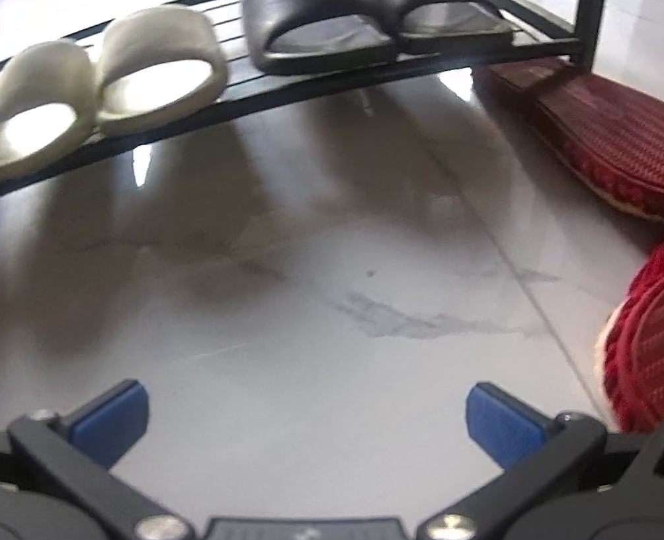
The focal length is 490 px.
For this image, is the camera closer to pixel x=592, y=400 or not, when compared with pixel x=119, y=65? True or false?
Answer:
True
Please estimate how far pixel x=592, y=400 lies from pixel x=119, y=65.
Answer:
~38.3 centimetres
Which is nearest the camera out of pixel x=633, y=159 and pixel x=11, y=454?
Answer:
Pixel x=11, y=454
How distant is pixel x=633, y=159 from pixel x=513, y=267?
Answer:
~12.0 centimetres
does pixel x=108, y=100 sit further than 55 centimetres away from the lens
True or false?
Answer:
False
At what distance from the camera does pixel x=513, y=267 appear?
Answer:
~29.0 centimetres
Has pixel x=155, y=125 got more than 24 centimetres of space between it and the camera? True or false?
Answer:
True
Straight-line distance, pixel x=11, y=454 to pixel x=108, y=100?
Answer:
~31.0 centimetres
